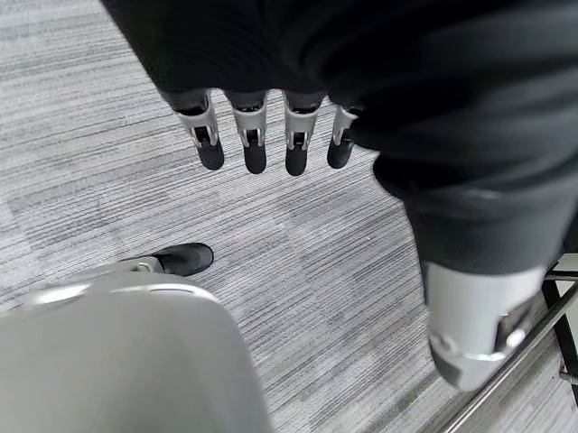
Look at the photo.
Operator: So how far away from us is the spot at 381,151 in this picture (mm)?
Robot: Approx. 65 mm.
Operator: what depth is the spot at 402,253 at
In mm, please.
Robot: Approx. 807 mm.
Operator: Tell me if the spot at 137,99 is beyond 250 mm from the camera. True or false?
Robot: True.
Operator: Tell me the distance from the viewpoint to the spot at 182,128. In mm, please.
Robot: Approx. 612 mm.
